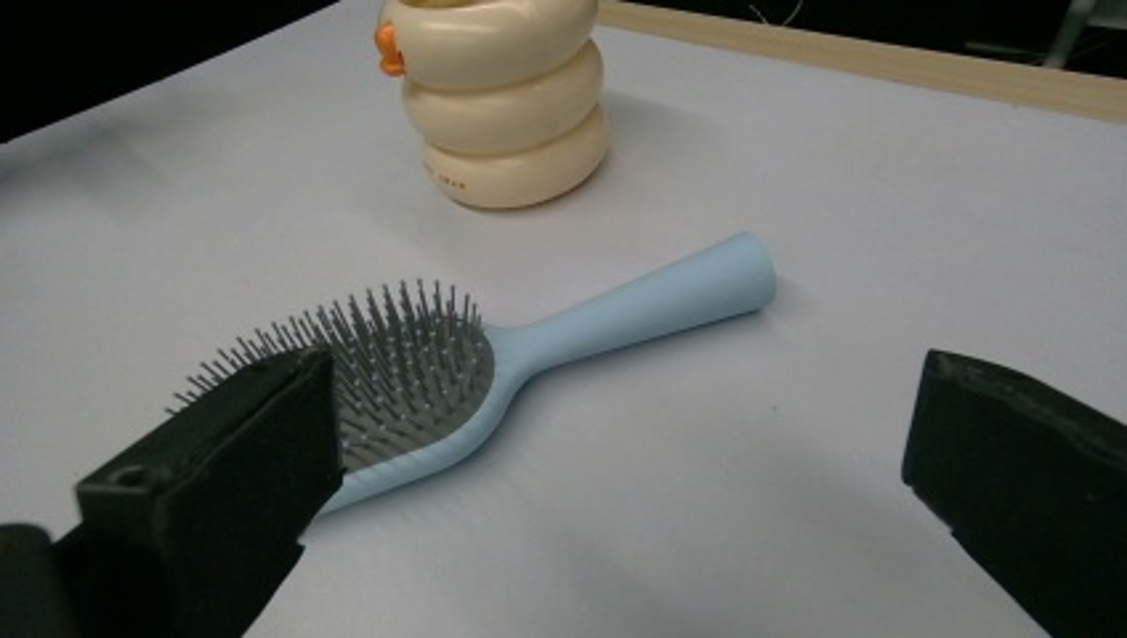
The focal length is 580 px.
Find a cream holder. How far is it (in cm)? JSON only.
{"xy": [495, 59], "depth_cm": 24.3}
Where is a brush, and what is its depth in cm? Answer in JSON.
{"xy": [437, 368], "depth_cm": 20.3}
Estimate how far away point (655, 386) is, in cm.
21.6
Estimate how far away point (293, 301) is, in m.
0.28
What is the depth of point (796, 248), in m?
0.26
